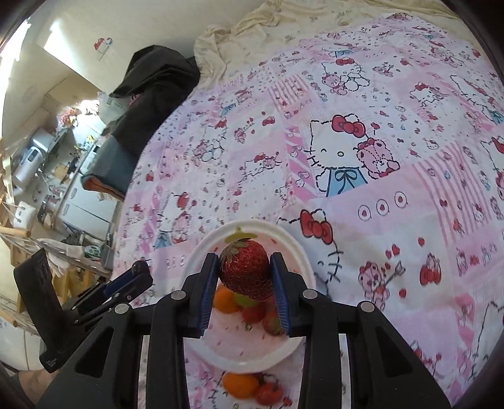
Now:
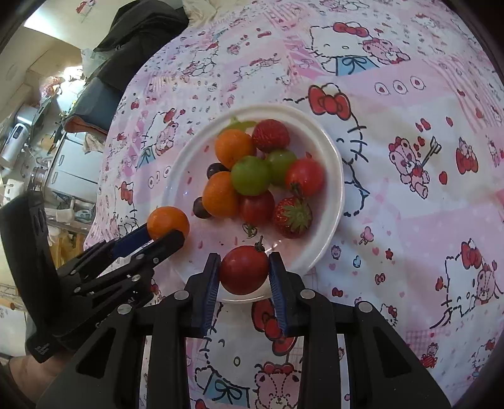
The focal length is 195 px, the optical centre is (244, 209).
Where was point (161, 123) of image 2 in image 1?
[175, 207]
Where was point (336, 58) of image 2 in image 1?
[330, 170]
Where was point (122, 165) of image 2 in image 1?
[140, 240]
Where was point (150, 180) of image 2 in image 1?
[167, 261]
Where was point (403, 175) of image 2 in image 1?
[368, 292]
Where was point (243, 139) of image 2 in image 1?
hidden
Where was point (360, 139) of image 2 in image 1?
[337, 262]
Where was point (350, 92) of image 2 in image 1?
[334, 220]
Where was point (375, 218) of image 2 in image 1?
hidden
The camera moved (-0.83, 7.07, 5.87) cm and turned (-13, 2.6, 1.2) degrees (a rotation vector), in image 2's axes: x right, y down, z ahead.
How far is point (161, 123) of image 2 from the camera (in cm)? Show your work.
In image 1: (175, 207)
Lens distortion: too large to triangulate
Estimated depth ~ 31.1 cm
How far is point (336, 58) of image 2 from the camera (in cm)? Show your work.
In image 1: (330, 170)
Lens distortion: too large to triangulate
Estimated depth ~ 15.1 cm
